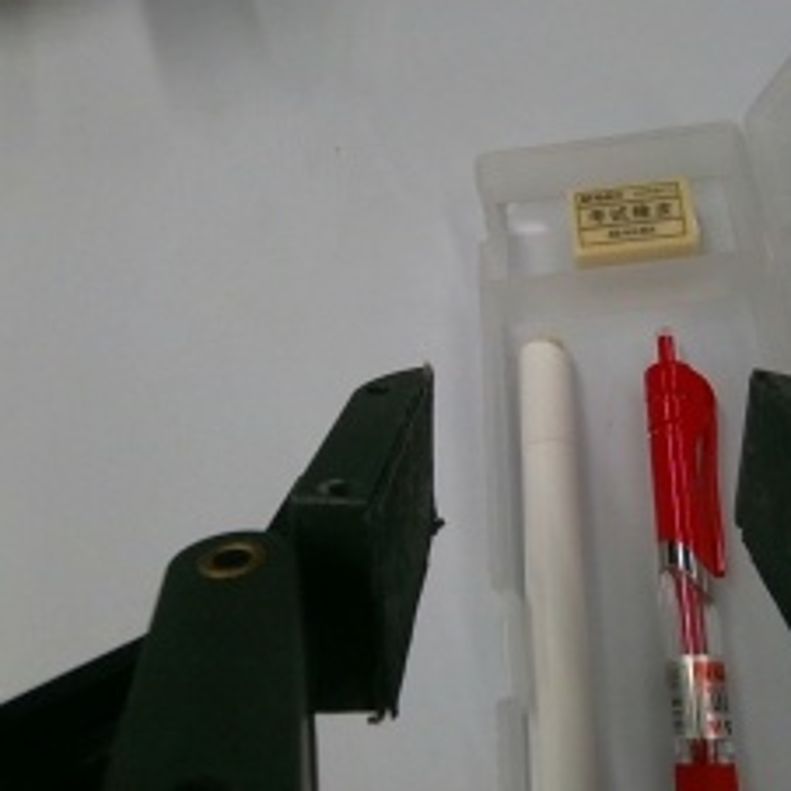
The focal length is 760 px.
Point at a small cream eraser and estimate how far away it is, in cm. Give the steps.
Location: (631, 218)
Edge pixels: (575, 229), (693, 214)
Apparent size = √((693 - 575)² + (229 - 214)²) = 119 px
True size ≈ 3.1 cm
Distance = focal length × true size / apparent size = 760 × 3.1 / 119 = 19.8 cm
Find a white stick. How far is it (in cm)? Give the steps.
Location: (554, 530)
Edge pixels: (527, 566), (583, 564)
Apparent size = √((583 - 527)² + (566 - 564)²) = 56 px
True size ≈ 1.2 cm
Distance = focal length × true size / apparent size = 760 × 1.2 / 56 = 16.3 cm
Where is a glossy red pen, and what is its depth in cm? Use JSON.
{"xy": [684, 491], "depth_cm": 16.5}
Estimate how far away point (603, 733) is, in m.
0.157
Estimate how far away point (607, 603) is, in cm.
16.9
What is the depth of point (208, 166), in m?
0.246
